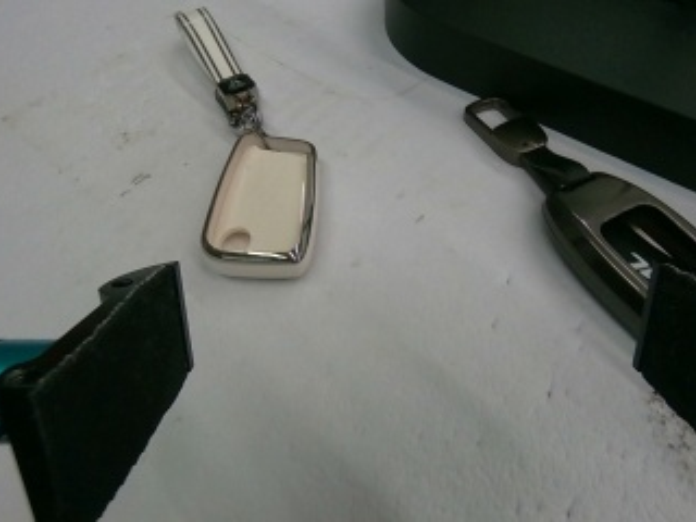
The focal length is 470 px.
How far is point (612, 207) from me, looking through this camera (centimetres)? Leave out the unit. 16.1
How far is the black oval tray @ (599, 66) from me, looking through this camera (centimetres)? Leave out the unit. 23.4
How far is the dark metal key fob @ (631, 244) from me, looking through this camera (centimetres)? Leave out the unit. 15.9
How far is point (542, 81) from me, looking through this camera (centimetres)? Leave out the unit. 20.0
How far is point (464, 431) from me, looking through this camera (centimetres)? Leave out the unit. 14.0
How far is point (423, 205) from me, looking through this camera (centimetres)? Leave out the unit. 19.3
